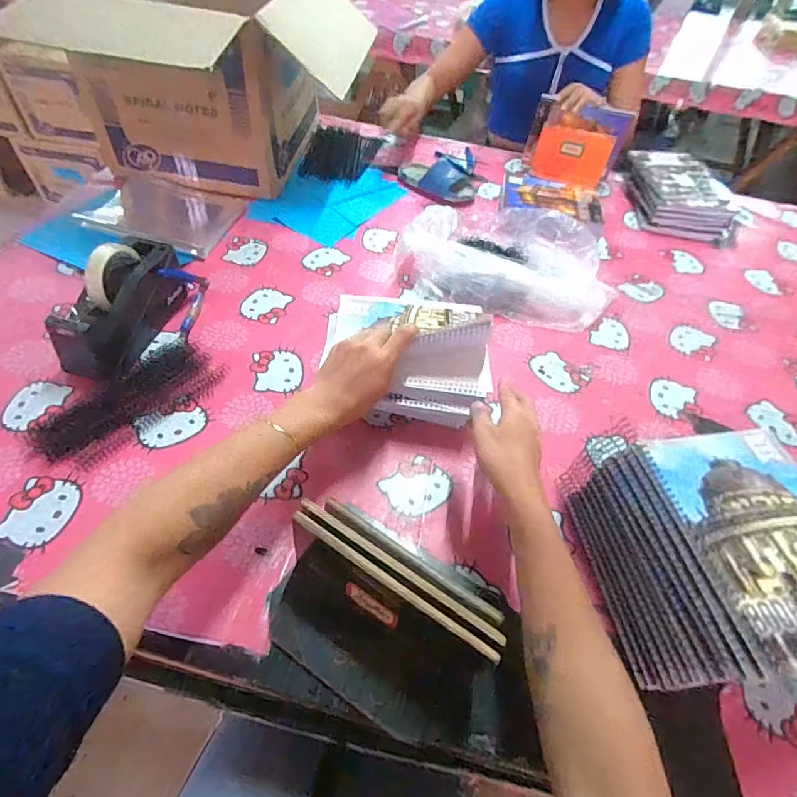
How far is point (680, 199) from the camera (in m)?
0.96
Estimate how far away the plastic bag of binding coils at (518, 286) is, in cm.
78.9
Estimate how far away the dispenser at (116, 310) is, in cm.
62.3
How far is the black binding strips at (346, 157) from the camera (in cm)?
108.8
